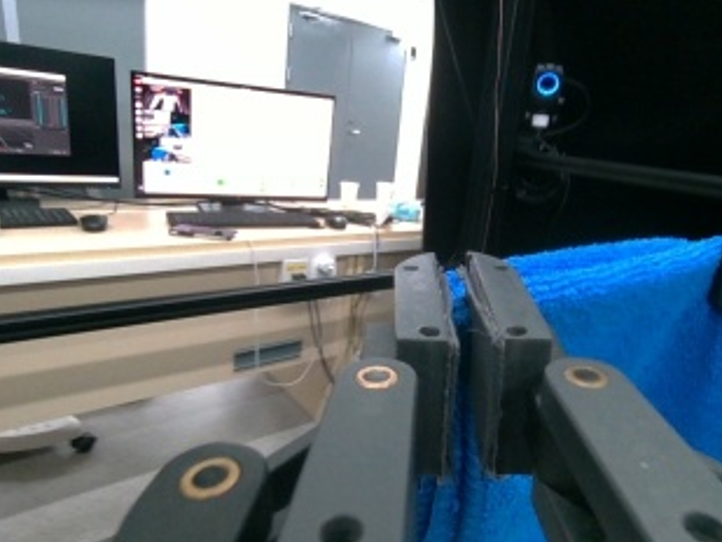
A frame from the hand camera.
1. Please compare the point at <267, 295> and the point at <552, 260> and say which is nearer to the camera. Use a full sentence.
Between the point at <267, 295> and the point at <552, 260>, the one more in the foreground is the point at <552, 260>.
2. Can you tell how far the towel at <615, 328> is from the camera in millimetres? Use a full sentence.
The towel at <615, 328> is at a depth of 155 millimeters.
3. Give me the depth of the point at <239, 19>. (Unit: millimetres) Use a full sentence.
The distance between the camera and the point at <239, 19> comes out to 3436 millimeters.
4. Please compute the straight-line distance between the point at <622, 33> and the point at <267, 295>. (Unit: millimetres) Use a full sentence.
The estimated distance from the point at <267, 295> to the point at <622, 33> is 1008 millimeters.
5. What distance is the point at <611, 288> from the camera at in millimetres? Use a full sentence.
In camera coordinates, the point at <611, 288> has a depth of 148 millimeters.
